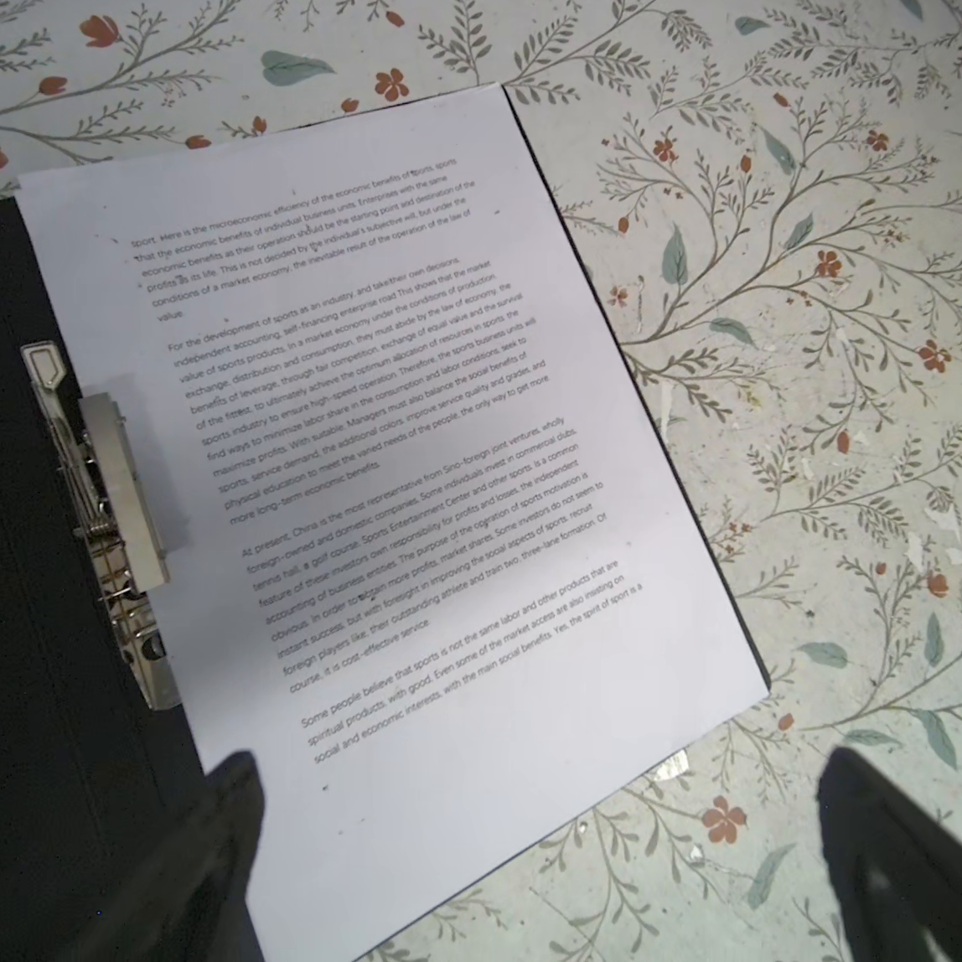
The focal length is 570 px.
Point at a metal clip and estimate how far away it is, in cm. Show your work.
Pixel: (117, 495)
Endpoints: (59, 349), (170, 706)
Size in pixels = √((170 − 59)² + (706 − 349)²) = 374 px
Real size ≈ 13.5 cm
Distance from the camera = focal length × real size ÷ size in pixels = 570 × 13.5 ÷ 374 = 20.6 cm
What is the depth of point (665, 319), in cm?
28.2
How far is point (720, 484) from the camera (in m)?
0.270
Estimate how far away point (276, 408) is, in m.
0.231
